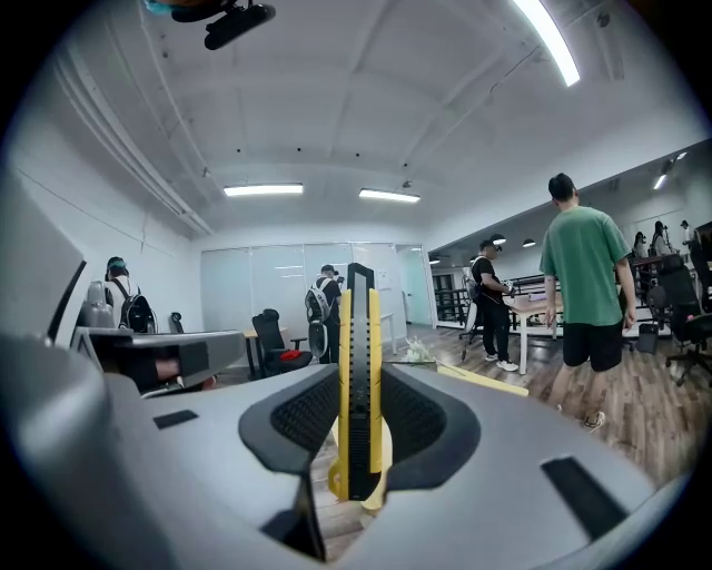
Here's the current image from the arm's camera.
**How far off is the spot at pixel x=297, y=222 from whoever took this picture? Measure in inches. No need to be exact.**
Approximately 137 inches

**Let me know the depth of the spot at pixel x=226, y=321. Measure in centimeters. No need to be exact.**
Approximately 273 centimeters

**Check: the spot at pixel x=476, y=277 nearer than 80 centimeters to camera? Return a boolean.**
False

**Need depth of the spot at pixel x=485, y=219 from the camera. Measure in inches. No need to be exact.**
Approximately 112 inches

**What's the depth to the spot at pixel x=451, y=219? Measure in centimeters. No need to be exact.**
Approximately 366 centimeters

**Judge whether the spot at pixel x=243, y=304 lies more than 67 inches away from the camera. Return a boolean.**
True

